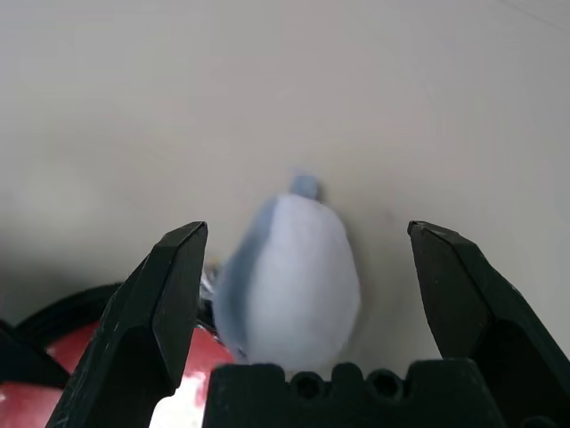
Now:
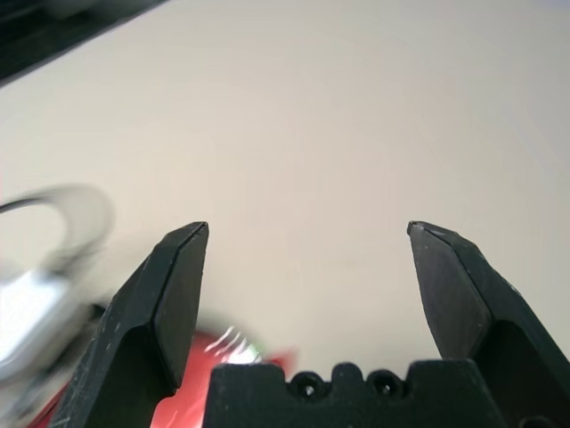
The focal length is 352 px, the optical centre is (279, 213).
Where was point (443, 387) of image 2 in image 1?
on the gripper
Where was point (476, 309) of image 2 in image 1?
on the gripper
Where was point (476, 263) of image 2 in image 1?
on the gripper
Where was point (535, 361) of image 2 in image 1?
on the gripper
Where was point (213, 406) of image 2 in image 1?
on the gripper
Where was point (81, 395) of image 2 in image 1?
on the gripper
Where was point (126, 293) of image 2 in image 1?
on the gripper
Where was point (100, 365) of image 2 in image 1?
on the gripper
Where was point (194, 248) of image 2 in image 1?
on the gripper
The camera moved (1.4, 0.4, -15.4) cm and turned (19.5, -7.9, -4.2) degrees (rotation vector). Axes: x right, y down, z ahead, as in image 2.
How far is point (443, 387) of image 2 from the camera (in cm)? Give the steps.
Same point in image 1: it moves with the camera, so can't triangulate
Estimated depth ≈ 5.9 cm
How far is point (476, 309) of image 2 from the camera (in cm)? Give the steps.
Same point in image 1: it moves with the camera, so can't triangulate
Estimated depth ≈ 8.1 cm
